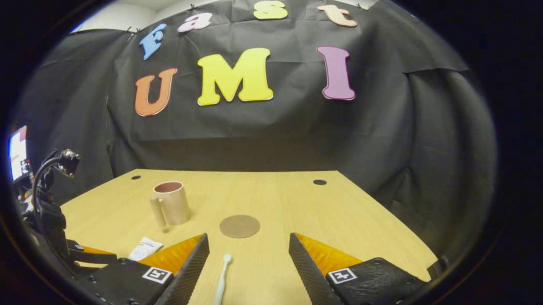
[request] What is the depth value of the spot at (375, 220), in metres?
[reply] ~0.323 m
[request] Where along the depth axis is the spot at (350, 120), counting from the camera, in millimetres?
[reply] ~671 mm
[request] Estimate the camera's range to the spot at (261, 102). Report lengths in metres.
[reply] ~0.702 m
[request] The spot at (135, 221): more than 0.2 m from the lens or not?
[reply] Yes
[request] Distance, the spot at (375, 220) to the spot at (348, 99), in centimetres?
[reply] ~57.0 cm
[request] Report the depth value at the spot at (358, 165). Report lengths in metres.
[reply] ~0.689 m
